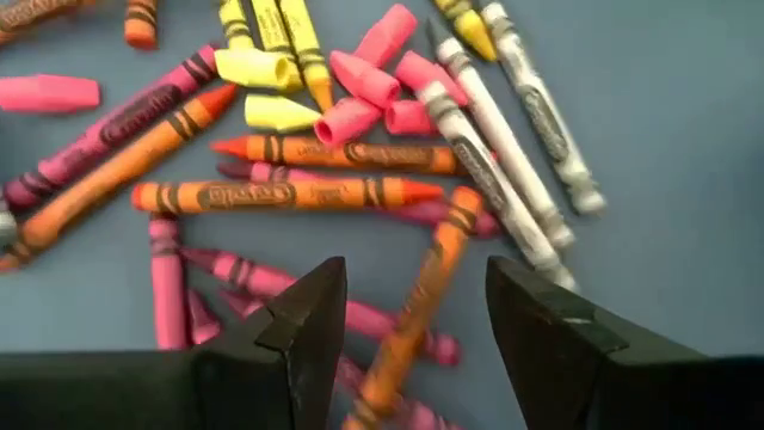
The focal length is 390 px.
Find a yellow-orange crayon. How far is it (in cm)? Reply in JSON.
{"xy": [216, 196], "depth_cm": 12.0}
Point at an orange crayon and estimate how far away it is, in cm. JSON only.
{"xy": [375, 404], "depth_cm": 11.0}
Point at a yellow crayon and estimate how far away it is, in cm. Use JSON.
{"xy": [306, 30], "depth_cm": 13.0}
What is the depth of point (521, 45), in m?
0.132
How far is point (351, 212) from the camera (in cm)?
12.9
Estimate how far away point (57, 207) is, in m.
0.118
